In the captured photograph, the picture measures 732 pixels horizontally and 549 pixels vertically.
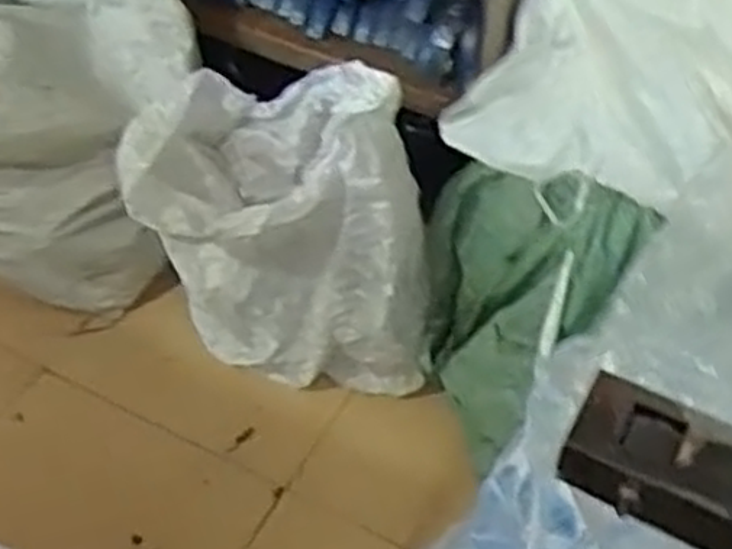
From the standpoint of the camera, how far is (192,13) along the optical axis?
1.830 metres

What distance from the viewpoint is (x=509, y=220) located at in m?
1.517

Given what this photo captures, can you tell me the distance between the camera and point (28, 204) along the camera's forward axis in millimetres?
1752

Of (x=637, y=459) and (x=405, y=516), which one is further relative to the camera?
(x=405, y=516)

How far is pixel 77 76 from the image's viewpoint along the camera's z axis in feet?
5.625

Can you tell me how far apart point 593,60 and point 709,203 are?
1.335ft

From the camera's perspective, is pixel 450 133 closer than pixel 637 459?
No

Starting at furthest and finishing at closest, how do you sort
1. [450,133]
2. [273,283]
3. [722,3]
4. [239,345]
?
[239,345], [273,283], [450,133], [722,3]

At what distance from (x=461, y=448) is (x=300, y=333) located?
1.116 feet

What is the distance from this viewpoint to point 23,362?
5.921ft

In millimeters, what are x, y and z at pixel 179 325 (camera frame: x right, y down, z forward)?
(-330, 90, 1880)

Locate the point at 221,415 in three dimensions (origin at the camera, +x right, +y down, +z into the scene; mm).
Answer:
(-242, 236, 1776)

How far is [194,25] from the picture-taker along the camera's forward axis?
1.805 meters

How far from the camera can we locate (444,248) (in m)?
1.634

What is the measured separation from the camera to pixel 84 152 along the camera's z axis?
169.0cm

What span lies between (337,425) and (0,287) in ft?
2.124

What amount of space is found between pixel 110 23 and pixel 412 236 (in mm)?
615

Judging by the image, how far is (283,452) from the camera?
1.749 m

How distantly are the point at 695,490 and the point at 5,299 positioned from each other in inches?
60.05

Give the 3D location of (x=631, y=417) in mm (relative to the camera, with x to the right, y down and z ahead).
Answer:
(166, 89, 641)

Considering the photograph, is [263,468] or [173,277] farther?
[173,277]

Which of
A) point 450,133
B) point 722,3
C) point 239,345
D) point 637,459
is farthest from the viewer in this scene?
point 239,345

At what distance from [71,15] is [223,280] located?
0.508 meters
